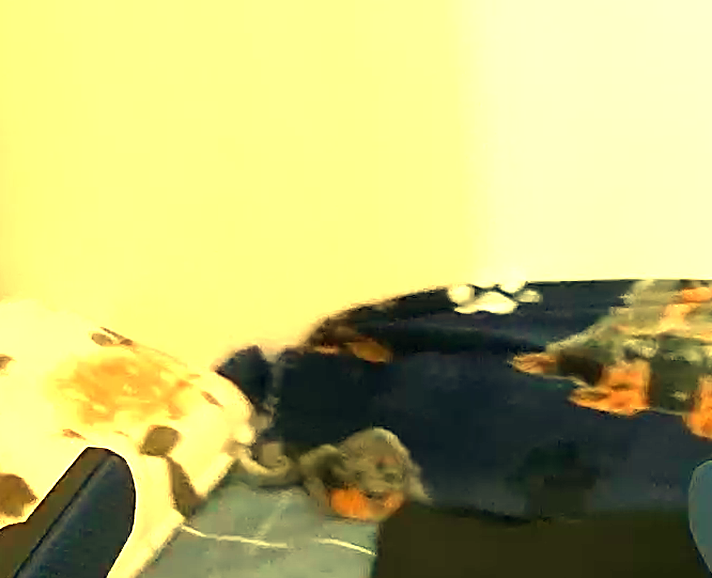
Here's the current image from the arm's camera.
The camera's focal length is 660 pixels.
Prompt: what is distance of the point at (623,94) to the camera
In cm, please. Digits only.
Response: 59.1

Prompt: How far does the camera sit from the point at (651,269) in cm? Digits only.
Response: 63.2

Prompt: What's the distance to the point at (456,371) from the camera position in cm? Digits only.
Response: 60.1

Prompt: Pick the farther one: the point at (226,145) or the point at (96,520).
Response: point at (226,145)

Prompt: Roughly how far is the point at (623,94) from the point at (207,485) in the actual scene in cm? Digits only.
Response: 57.3

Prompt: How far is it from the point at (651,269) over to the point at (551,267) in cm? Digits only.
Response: 10.8

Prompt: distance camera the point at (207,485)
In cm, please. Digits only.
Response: 63.3

